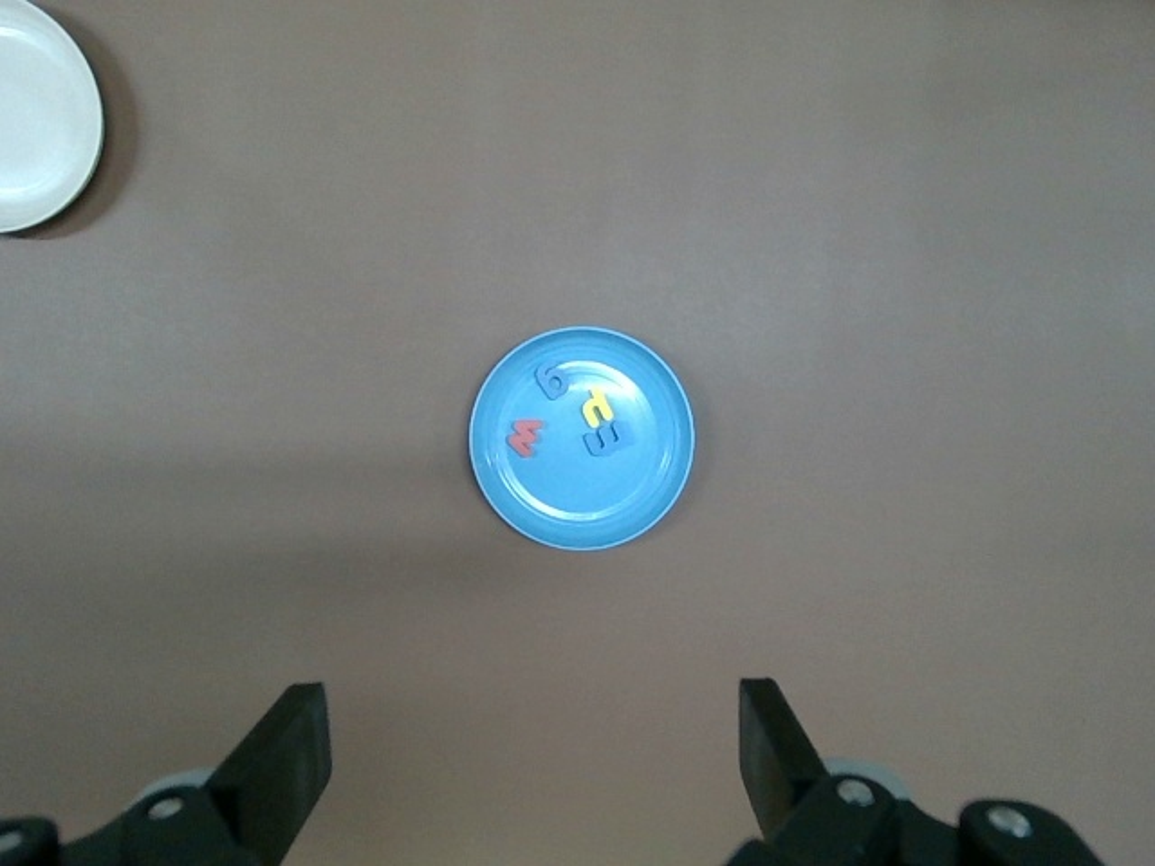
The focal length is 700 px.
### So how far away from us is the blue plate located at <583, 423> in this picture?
63.0 centimeters.

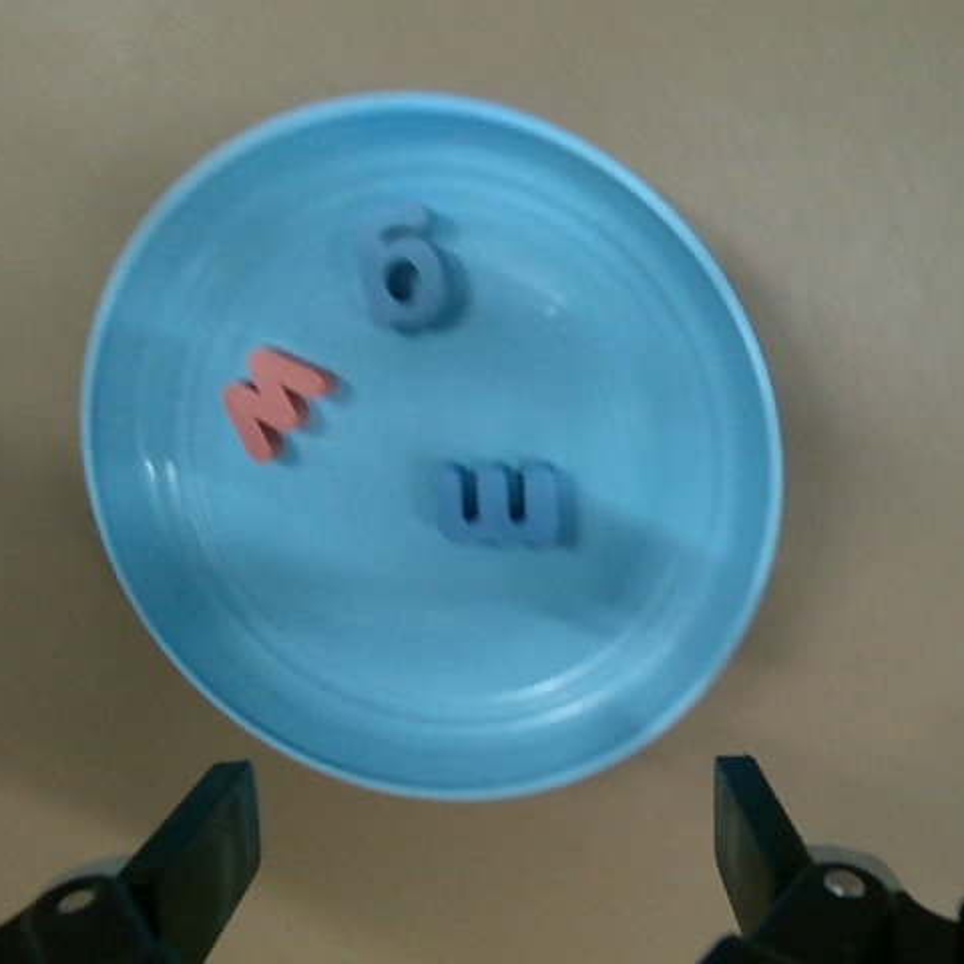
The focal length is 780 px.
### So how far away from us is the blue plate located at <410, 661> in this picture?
24.8 centimeters.

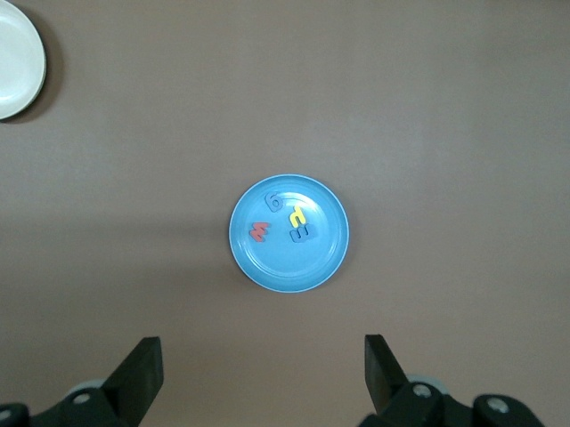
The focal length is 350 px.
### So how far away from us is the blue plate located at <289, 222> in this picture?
58.4 centimeters.

